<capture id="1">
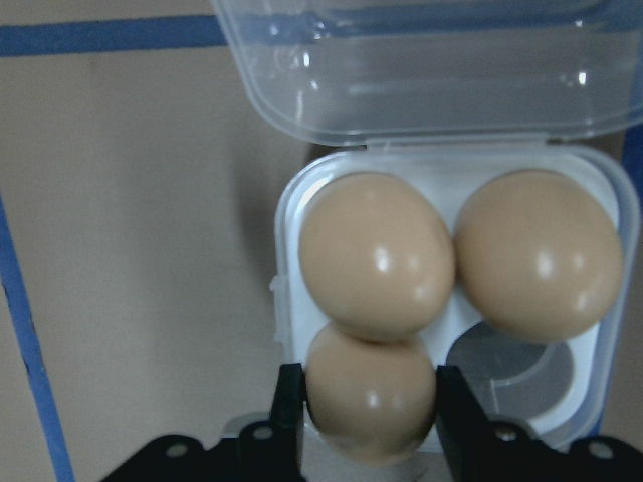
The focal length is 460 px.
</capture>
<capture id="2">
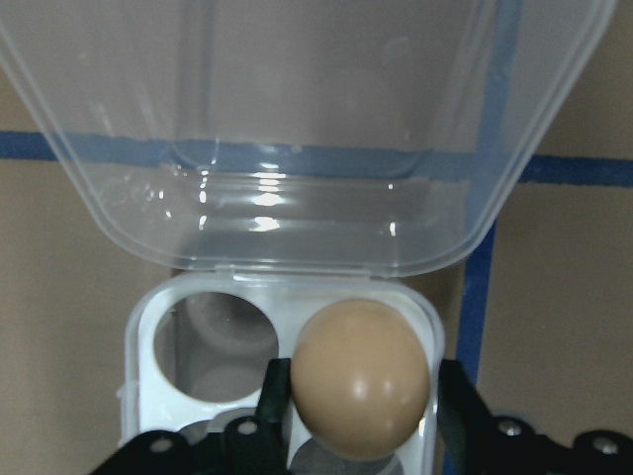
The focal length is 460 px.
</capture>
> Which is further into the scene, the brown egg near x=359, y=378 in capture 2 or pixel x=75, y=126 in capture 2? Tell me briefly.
Pixel x=75, y=126 in capture 2, by depth.
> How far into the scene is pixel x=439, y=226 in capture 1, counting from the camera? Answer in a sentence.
That's 123 millimetres.
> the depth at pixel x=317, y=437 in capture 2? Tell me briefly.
135 millimetres from the camera.
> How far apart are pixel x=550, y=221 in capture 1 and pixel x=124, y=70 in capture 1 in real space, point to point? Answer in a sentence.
I get 147 millimetres.
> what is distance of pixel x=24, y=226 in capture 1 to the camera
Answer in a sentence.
The camera is 187 millimetres from pixel x=24, y=226 in capture 1.
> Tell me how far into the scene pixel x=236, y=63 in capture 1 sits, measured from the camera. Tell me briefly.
Looks like 160 millimetres.
